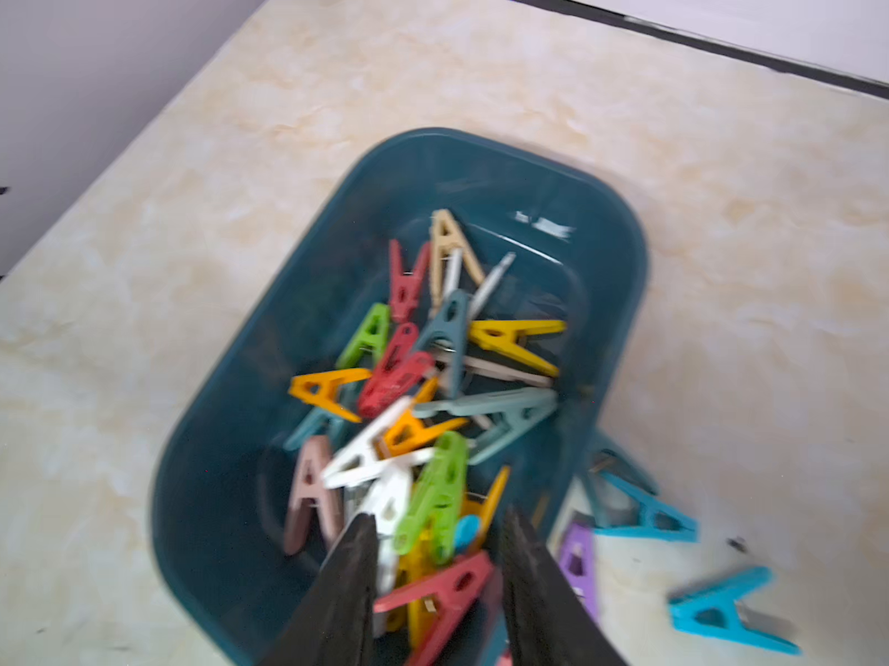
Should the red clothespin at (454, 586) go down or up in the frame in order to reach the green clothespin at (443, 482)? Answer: Up.
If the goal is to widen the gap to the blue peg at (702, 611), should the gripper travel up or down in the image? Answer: Up.
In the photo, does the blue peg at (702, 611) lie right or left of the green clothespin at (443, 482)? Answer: Right.
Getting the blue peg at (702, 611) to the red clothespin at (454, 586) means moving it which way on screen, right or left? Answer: Left.
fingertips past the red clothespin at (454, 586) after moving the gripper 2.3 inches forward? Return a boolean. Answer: True
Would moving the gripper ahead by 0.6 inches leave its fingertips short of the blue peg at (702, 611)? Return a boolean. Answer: True
